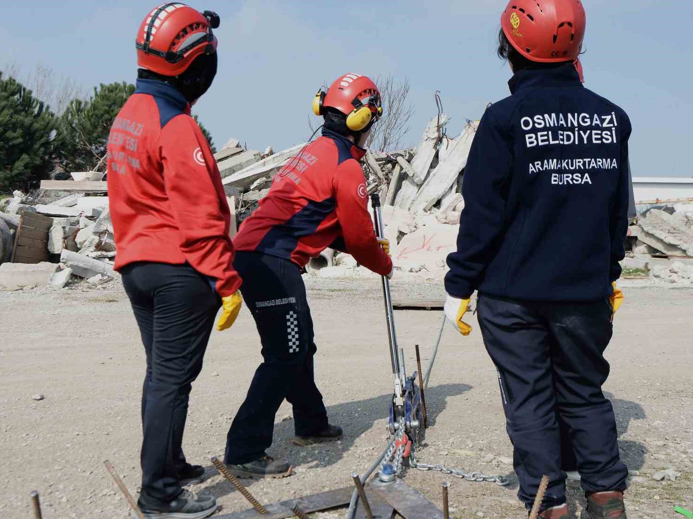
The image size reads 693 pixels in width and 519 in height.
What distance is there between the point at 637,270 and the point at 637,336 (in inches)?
298

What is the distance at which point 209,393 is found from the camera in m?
5.32

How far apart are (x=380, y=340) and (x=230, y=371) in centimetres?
205

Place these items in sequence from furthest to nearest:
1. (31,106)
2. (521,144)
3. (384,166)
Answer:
(31,106), (384,166), (521,144)

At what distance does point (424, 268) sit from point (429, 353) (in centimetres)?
654

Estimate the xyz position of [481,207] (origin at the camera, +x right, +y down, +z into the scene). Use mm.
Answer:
(555, -215, 2805)

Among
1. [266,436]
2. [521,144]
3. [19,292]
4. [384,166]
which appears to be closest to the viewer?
[521,144]

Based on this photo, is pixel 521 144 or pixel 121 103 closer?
pixel 521 144

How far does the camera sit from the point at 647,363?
6.33 metres

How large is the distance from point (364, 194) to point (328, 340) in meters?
3.88

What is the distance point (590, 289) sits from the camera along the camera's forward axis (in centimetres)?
279

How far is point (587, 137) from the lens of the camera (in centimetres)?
279

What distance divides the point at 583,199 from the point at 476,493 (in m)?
1.57

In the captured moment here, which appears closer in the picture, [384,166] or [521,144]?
[521,144]

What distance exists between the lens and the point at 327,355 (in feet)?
22.0

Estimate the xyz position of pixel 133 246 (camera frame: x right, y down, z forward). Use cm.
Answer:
(-93, -6, 296)

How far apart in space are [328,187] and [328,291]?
302 inches

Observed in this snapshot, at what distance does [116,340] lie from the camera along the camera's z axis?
7.54 metres

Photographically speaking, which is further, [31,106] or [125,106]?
[31,106]

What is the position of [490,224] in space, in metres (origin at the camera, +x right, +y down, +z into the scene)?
(0.59, -0.15, 2.81)

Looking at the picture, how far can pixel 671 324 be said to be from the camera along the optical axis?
859cm

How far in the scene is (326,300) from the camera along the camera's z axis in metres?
10.5

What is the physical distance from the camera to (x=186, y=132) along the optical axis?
2.88 meters
